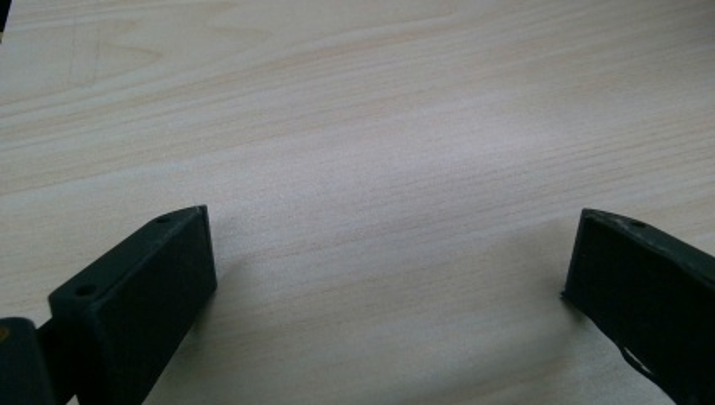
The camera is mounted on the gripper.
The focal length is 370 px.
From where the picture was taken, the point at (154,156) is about 12.1 cm away.
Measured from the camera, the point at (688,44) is 14.2 cm away.
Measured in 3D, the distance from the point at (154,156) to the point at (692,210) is 17.2 cm.
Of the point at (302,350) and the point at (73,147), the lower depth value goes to the point at (302,350).
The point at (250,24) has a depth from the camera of 14.7 cm.
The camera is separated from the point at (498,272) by 10.4 cm.
